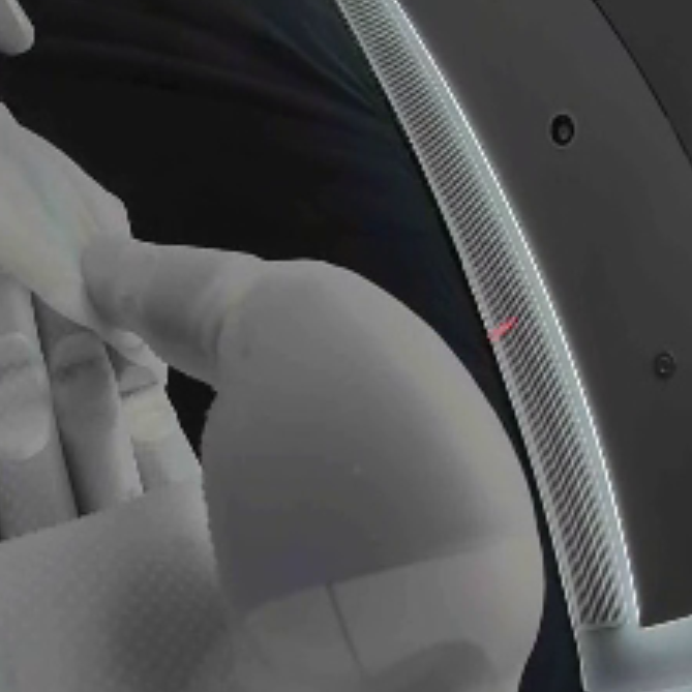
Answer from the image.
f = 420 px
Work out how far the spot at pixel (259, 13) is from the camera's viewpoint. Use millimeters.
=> I'd estimate 1192 millimeters.
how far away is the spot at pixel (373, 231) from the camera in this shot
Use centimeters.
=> The camera is 118.2 centimeters from the spot at pixel (373, 231).
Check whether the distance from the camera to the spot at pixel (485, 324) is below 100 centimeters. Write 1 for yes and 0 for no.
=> 0
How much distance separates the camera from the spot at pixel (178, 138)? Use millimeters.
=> It's roughly 789 millimeters from the lens.
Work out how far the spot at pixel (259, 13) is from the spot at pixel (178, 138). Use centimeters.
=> It comes to 67.2 centimeters.
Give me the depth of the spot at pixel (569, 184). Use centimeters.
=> Around 125.2 centimeters.
